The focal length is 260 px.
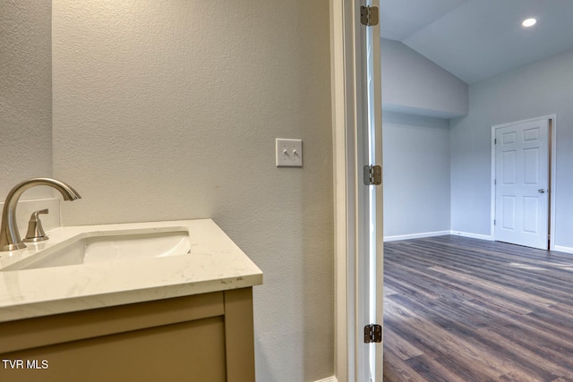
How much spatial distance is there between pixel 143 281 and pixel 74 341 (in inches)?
4.5

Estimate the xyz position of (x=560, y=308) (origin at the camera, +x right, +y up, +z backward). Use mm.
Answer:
(2183, -936, -2068)

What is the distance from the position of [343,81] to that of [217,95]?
21.4 inches

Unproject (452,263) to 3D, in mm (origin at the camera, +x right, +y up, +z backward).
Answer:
(2141, -935, -3340)

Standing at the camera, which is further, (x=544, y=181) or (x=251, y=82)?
(x=544, y=181)

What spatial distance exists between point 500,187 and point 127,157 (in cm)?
552

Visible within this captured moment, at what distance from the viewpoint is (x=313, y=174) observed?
121cm

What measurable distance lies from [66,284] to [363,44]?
1296mm

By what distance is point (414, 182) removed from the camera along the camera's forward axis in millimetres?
4867

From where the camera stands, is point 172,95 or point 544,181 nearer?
point 172,95

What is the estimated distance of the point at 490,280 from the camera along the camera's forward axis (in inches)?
107

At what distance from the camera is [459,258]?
3.53 m

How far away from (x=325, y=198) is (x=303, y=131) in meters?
0.33

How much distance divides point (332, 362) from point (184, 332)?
3.48 feet

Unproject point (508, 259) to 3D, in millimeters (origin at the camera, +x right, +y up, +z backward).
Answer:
(2928, -911, -3424)

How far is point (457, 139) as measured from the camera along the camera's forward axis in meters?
5.07

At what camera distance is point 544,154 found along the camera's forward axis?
3855mm

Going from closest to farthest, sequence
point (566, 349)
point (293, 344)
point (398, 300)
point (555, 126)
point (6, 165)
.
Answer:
point (6, 165) < point (293, 344) < point (566, 349) < point (398, 300) < point (555, 126)

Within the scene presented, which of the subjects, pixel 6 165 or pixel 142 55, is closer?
pixel 6 165

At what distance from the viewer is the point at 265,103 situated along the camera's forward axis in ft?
3.74

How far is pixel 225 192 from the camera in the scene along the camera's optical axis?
1090 millimetres

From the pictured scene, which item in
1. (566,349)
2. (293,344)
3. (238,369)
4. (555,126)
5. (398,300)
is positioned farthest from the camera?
(555,126)

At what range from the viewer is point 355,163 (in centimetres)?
113
